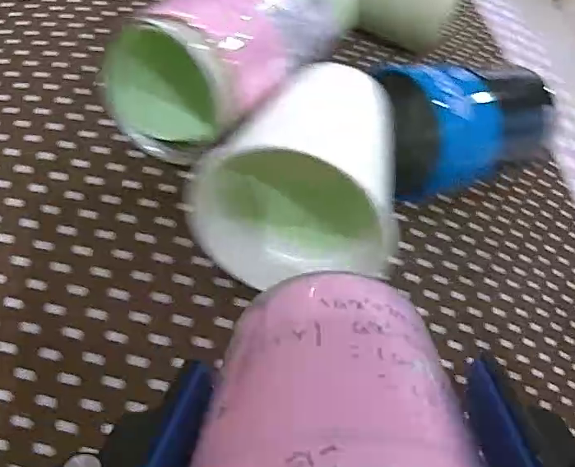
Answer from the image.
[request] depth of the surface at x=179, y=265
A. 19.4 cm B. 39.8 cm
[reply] A. 19.4 cm
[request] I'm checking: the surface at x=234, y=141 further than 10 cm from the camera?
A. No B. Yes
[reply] B. Yes
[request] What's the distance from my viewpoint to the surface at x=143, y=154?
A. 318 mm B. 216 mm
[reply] B. 216 mm
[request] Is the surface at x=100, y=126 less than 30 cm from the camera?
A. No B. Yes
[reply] B. Yes
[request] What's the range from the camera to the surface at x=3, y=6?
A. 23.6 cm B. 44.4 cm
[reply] A. 23.6 cm
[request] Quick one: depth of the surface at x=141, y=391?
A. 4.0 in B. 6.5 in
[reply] B. 6.5 in
